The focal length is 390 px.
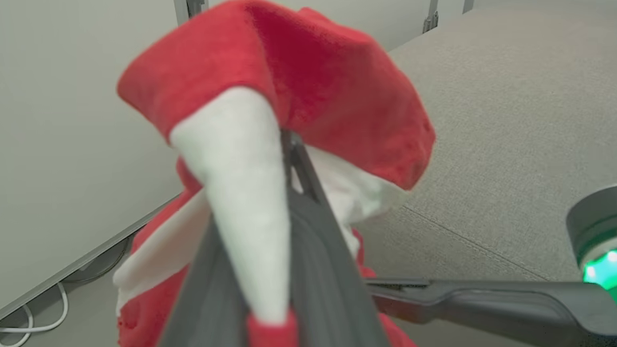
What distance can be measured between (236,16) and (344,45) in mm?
27

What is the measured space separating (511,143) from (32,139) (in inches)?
26.63

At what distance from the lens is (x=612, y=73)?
25.60 inches

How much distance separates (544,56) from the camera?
693 mm

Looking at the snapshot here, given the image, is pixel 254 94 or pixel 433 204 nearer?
pixel 254 94

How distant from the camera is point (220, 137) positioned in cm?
6.8

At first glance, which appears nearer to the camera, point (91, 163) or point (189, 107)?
point (189, 107)

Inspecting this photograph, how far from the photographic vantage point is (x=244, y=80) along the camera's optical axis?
0.07 meters

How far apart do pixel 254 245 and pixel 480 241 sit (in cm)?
40.0

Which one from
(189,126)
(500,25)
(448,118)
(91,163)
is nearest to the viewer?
(189,126)

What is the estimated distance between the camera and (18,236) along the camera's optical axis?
0.61 metres

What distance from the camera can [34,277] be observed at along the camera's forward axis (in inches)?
26.25

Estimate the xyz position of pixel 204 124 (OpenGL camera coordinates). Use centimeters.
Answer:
(-1.8, 0.9, -6.8)

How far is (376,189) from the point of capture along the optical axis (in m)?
0.13

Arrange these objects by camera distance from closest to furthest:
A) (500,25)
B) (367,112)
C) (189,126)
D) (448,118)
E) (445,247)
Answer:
(189,126) → (367,112) → (445,247) → (448,118) → (500,25)

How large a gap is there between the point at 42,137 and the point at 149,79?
628 mm

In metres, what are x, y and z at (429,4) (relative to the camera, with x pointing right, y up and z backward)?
(0.476, 0.659, -1.476)

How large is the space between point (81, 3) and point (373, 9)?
886mm

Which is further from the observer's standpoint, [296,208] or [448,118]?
[448,118]

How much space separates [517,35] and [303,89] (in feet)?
2.81

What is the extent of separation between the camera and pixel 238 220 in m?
0.07

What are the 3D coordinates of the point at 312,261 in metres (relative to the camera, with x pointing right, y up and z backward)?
(0.001, -0.015, -0.069)

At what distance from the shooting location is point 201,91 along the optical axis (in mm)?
70
